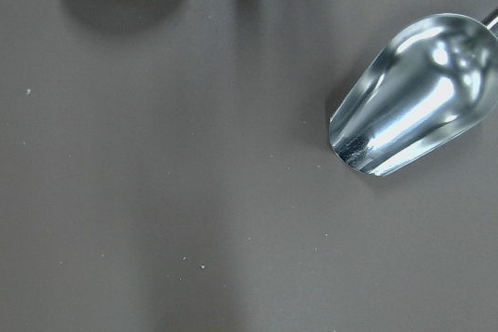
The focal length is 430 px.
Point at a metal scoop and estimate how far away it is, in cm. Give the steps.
Position in the image: (429, 88)
Endpoints: (392, 40), (451, 139)
Span in the image = √((451 - 392)² + (139 - 40)²) = 115 px
Real span ≈ 9.7 cm
Depth = focal length × real span / span in the image = 430 × 9.7 / 115 = 36.3 cm
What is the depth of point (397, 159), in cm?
37.0
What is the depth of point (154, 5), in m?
0.422
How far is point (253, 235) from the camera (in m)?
0.402
